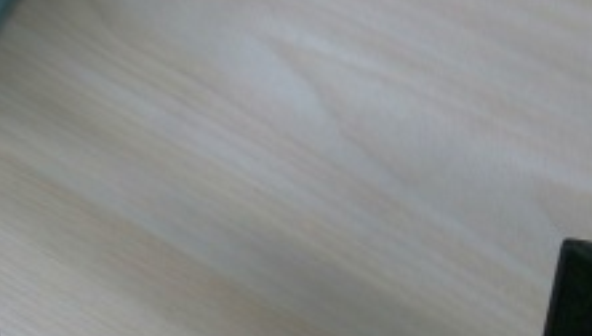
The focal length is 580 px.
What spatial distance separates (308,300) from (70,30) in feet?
0.368

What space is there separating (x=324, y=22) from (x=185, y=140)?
0.183 ft

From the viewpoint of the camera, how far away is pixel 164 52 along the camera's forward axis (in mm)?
181

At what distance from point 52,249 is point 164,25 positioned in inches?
3.06

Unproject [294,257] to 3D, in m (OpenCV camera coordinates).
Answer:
(-0.001, 0.026, 0.168)

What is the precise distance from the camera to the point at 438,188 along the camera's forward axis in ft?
0.572

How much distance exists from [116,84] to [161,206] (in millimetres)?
42

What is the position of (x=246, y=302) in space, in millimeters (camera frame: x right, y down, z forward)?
(-14, 39, 164)

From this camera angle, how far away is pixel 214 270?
0.545 ft

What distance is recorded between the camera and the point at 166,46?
181 millimetres

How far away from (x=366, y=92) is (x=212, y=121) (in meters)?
0.047

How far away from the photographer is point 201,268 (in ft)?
0.545

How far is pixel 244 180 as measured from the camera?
173mm

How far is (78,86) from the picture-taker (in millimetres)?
177

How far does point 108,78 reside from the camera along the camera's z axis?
7.01 inches

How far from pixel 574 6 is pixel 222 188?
0.385ft

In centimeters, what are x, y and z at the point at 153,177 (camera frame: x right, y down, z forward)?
(-4.3, 0.3, 17.2)

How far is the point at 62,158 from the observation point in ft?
0.563

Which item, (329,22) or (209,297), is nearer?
(209,297)
